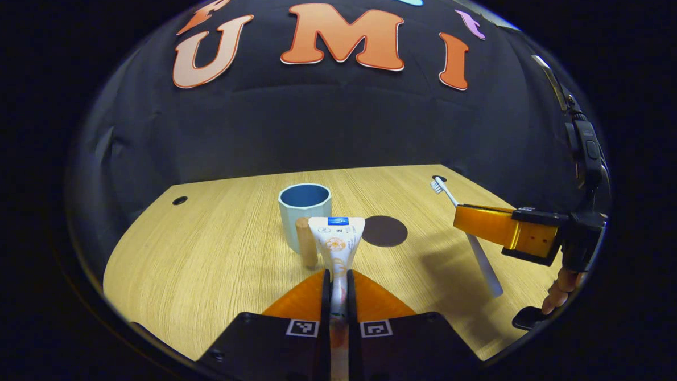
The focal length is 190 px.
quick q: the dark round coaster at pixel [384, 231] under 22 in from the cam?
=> Yes.
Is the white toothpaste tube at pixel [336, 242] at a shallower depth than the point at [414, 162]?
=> Yes.
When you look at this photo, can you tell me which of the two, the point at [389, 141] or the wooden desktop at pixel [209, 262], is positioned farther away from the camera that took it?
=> The point at [389, 141].
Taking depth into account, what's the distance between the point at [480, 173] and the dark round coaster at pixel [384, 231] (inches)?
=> 29.0 in.
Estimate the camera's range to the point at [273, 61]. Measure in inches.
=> 13.4 in.
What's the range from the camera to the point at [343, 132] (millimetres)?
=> 511 mm.
